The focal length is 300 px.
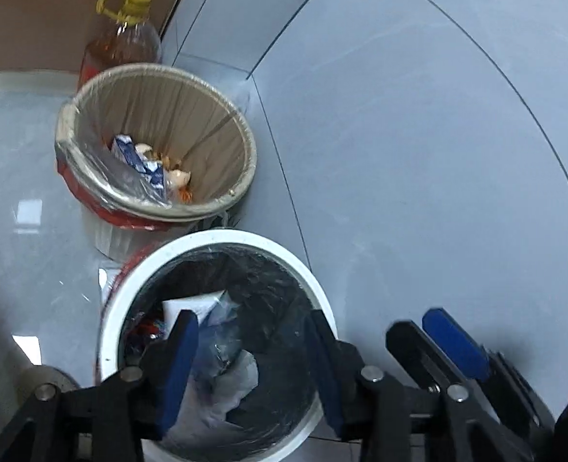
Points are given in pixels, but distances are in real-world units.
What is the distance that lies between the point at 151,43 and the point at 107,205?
388 millimetres

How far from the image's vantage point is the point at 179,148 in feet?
1.753

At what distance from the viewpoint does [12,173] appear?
41.7cm

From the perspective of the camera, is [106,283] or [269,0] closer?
[269,0]

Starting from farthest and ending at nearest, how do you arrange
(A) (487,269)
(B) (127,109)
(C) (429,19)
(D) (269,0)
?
1. (B) (127,109)
2. (D) (269,0)
3. (C) (429,19)
4. (A) (487,269)

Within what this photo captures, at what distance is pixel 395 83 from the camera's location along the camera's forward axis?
27.3 cm

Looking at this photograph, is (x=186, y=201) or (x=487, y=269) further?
(x=186, y=201)

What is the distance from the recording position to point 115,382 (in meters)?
0.065

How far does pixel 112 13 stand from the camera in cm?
34.0

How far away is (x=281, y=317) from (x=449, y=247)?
21.8 centimetres

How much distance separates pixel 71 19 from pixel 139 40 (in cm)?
18.3

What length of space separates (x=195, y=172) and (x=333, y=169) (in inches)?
11.59

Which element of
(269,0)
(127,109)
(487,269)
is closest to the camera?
(487,269)

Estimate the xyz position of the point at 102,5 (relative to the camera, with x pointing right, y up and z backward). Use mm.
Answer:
(-287, 383, -321)

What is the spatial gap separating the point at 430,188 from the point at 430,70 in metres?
0.118

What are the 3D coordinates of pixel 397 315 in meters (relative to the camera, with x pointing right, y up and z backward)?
(0.115, -0.082, -0.275)

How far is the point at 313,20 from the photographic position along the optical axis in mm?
364

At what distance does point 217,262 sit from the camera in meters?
0.300

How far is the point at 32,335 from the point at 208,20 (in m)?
0.596

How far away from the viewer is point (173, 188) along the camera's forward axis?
509 millimetres

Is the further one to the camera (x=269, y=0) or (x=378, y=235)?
(x=269, y=0)

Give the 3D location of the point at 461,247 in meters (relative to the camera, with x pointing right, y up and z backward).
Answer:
(0.154, -0.012, -0.224)

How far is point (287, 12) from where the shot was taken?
1.267ft
